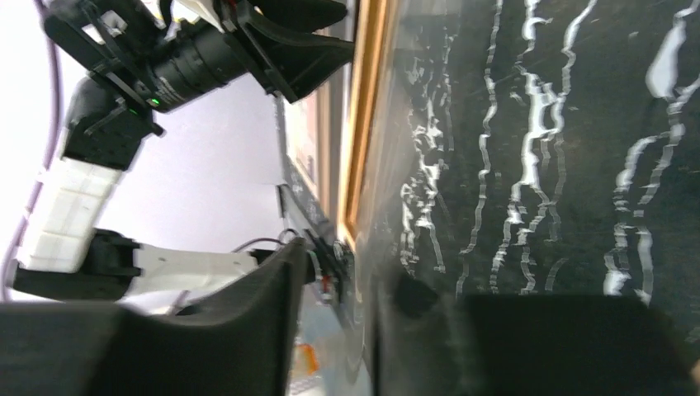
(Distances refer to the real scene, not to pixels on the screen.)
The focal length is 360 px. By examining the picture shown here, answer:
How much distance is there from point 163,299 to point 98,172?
62.3cm

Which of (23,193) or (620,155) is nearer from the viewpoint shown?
(620,155)

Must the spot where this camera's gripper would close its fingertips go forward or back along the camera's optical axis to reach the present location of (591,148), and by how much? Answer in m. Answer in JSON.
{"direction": "forward", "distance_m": 0.023}

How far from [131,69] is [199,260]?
342 mm

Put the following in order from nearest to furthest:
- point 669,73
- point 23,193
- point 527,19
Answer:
point 669,73, point 527,19, point 23,193

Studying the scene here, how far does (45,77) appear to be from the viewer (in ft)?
2.257

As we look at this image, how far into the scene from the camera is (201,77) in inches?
12.57

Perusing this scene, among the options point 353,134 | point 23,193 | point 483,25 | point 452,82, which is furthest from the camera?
point 23,193

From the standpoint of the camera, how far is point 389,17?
0.310 meters

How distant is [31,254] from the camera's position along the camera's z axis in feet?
1.301

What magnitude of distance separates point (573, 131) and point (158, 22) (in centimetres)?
33.3

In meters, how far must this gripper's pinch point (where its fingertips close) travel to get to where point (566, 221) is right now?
0.133

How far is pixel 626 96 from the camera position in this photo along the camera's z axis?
0.153 m

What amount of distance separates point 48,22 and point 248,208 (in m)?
0.709

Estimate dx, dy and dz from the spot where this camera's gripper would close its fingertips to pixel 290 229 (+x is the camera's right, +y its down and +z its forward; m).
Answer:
(-0.153, 0.057, 0.806)

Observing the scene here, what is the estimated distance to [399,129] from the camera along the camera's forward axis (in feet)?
1.090

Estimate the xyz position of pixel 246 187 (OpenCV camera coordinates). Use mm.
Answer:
(-272, -37, 933)

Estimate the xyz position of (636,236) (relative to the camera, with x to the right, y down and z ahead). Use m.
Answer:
(0.130, 0.016, 0.162)

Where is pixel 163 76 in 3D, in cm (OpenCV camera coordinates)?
(-16.7, -11.2, 31.7)

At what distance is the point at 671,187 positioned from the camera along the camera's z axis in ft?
0.477

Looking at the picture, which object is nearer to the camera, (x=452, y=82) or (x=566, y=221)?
(x=566, y=221)

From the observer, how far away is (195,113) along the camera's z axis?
817mm

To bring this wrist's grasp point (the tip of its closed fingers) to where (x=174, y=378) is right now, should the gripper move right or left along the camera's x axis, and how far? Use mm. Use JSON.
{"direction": "left", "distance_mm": 18}

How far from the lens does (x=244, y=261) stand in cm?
63.4

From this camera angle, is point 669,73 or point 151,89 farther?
point 151,89

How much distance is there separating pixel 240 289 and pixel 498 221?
0.650ft

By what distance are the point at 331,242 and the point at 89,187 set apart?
35.9cm
